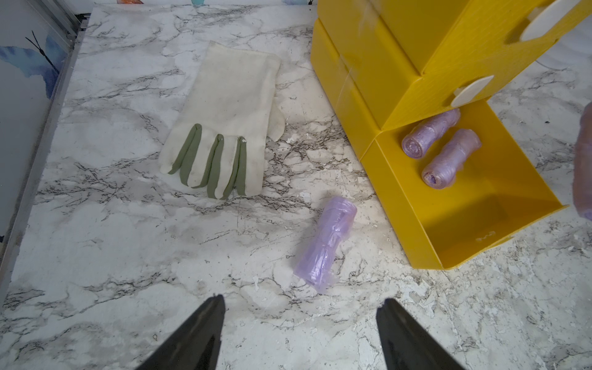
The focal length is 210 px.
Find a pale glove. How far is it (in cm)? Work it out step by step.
Location: (214, 145)
Edges: (185, 104), (277, 139)
Size in pixels = √((277 − 185)² + (139 − 104)²) = 98 px
True size ≈ 15.4 cm
Depth = focal length × true size ÷ size in pixels = 210 × 15.4 ÷ 98 = 33.0 cm
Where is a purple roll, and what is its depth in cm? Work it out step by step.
Location: (336, 221)
Edges: (309, 283), (348, 201)
Size in pixels = √((348 − 309)² + (283 − 201)²) = 91 px
True size ≈ 10.4 cm
Depth = focal length × true size ÷ size in pixels = 210 × 10.4 ÷ 91 = 24.0 cm
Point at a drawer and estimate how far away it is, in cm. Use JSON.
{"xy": [447, 34], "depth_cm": 14.5}
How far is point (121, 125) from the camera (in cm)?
31.2
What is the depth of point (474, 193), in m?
0.309
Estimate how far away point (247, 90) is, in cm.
34.0
